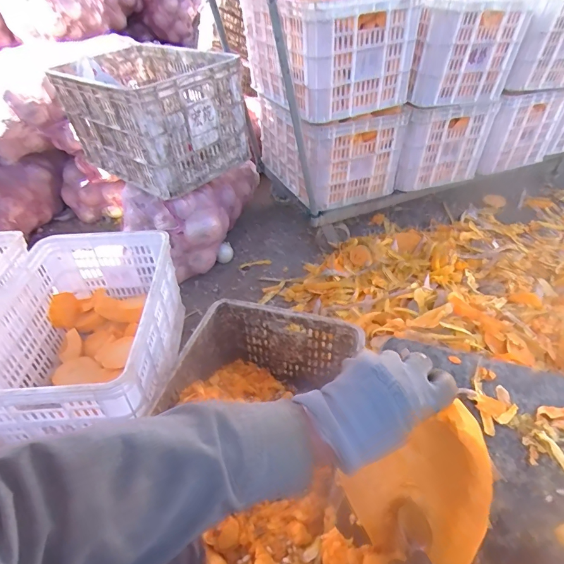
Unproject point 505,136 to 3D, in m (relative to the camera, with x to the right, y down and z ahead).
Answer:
(0.797, -0.520, 1.329)

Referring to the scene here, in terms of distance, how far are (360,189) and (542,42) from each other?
0.679 meters

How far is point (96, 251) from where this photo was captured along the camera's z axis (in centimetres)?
106.4

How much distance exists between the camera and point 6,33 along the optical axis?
4.336ft

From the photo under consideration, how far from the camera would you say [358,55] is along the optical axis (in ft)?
3.244

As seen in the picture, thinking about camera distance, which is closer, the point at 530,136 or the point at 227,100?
the point at 227,100

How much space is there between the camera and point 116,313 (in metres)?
1.078

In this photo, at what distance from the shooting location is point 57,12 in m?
1.302

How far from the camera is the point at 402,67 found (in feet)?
3.425

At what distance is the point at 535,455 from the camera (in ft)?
1.739

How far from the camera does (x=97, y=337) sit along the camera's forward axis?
1044 millimetres

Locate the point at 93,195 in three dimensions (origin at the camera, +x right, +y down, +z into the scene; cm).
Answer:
(-73.5, -33.8, 145.0)

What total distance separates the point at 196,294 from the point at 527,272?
110.8 cm

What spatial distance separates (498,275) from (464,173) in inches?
16.47

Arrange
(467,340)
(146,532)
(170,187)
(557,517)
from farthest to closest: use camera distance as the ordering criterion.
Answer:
(170,187) > (467,340) > (557,517) > (146,532)

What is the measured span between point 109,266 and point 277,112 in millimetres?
745

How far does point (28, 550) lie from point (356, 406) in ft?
0.833

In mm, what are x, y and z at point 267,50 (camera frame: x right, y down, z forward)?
(-44, -707, 1139)

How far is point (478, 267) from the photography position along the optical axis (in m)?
1.250

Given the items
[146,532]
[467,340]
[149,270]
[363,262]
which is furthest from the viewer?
[363,262]

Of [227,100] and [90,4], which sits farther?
[90,4]

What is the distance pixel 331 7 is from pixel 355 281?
0.753 meters

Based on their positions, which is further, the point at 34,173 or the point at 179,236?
the point at 34,173
